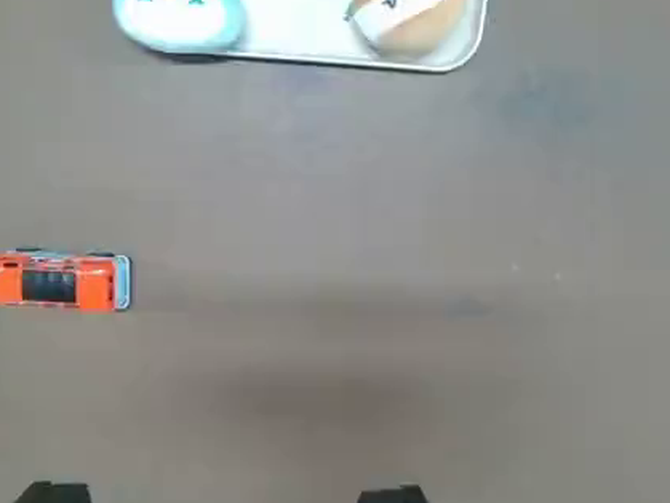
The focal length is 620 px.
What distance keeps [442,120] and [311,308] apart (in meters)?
0.20

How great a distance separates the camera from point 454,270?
58.3 centimetres

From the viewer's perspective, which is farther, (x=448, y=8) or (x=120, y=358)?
(x=120, y=358)

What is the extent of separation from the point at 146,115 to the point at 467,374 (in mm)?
383

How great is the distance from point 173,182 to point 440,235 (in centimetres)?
24.8

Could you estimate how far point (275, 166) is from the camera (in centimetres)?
56.5

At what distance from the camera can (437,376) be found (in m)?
0.59

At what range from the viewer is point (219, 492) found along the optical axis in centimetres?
60.1

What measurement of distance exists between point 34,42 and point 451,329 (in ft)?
1.52

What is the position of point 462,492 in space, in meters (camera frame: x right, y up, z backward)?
(0.126, -0.240, -0.610)

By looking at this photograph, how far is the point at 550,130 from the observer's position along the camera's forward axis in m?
0.57

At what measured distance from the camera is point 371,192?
1.873 feet

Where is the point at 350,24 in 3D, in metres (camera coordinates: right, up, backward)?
(0.012, 0.194, -0.551)

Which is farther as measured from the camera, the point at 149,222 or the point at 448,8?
the point at 149,222

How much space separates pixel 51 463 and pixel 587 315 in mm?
544

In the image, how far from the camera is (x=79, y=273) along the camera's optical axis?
519 mm

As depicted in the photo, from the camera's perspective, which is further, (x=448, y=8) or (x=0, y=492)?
(x=0, y=492)

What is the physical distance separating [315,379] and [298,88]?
0.27 metres

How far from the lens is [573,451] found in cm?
60.9

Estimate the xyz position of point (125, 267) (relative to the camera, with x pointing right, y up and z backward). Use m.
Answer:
(-0.193, -0.015, -0.556)

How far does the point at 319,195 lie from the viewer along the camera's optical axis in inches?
22.42
